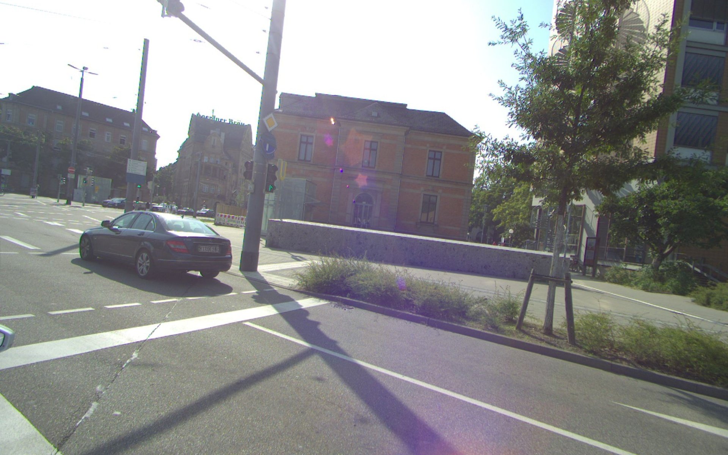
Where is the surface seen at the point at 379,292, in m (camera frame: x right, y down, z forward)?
(0.30, 1.14, 8.17)

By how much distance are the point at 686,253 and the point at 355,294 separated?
26.5 meters

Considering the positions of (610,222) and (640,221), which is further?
(610,222)

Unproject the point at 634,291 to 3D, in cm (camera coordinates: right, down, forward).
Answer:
(1341, 258, 1867)

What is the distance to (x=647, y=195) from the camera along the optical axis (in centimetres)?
2162

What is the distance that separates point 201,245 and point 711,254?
29.0m

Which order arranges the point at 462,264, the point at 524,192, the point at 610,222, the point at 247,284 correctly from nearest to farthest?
the point at 247,284
the point at 462,264
the point at 610,222
the point at 524,192

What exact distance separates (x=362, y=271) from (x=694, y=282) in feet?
65.6

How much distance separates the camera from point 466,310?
799cm

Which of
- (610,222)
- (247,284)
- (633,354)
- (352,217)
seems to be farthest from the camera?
(352,217)

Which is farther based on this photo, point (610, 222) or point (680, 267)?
point (610, 222)

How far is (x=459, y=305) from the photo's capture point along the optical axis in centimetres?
805

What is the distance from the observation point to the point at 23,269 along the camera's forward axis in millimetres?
7378

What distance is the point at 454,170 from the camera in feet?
116

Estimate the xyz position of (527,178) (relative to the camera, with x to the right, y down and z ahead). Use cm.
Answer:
(328, -115, 757)

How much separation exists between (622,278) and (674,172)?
735 inches

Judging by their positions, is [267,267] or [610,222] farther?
[610,222]

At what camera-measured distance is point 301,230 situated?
18574mm

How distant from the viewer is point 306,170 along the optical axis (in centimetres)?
3556

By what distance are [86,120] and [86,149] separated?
33.8 ft

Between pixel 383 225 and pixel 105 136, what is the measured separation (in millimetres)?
71863

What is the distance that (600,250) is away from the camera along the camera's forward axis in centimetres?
2879

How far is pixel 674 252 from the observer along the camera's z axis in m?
25.8
